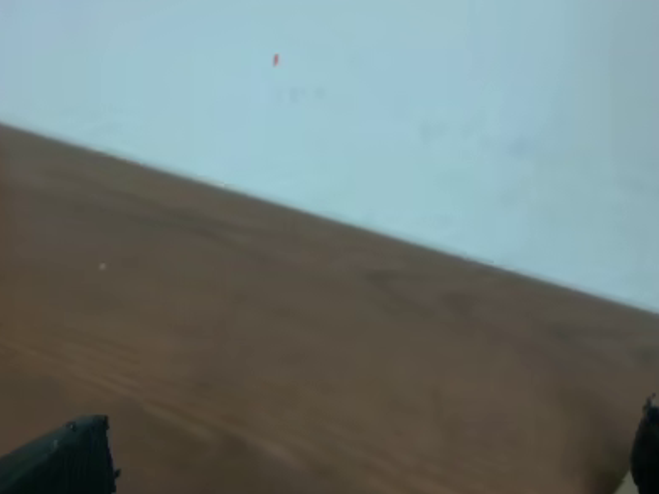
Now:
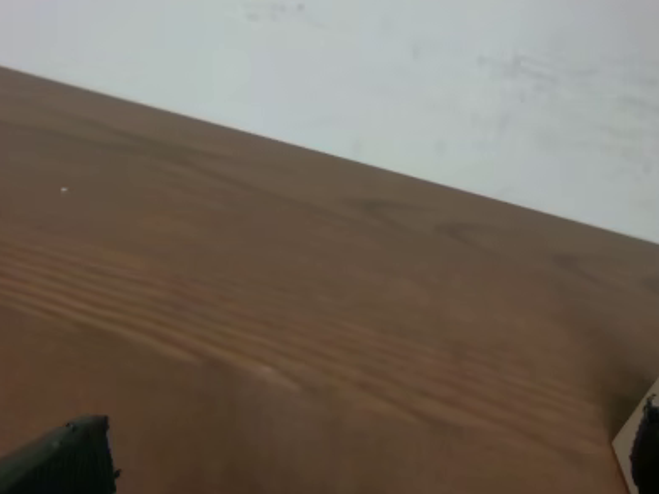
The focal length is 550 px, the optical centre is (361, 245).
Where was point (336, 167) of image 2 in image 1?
[349, 237]
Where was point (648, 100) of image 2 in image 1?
[643, 182]
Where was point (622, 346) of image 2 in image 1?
[613, 423]
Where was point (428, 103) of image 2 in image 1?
[436, 180]
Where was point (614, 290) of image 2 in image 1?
[609, 364]
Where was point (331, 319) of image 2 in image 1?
[337, 396]
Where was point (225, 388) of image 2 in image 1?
[239, 466]
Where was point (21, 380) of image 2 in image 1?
hidden
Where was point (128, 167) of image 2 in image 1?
[159, 240]
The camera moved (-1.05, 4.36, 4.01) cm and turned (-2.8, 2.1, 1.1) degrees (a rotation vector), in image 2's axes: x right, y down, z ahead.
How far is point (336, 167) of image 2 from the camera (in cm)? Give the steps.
Match in image 1: (349, 237)
Lens distortion: small
Without the rotation = (349, 237) rotated by (2.8, -2.1, -1.1) degrees = (328, 210)
Parallax in y = 210 - 167 = 43 px
Pixels from centre = 210 - 245 = -35 px
Depth = (focal length * move down - pixels from centre * move ahead) / parallax = (550 * 4.36 - (-35) * 4.01) / 43 = (2398 - (-140.35)) / 43 = 2538.35 / 43 = 59.0 cm
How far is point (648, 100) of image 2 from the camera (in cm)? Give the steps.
Match in image 1: (643, 182)
Lens distortion: small
Without the rotation = (643, 182) rotated by (2.8, -2.1, -1.1) degrees = (618, 151)
Parallax in y = 151 - 100 = 51 px
Pixels from centre = 151 - 245 = -94 px
Depth = (focal length * move down - pixels from centre * move ahead) / parallax = (550 * 4.36 - (-94) * 4.01) / 51 = (2398 - (-376.94)) / 51 = 2774.94 / 51 = 54.4 cm
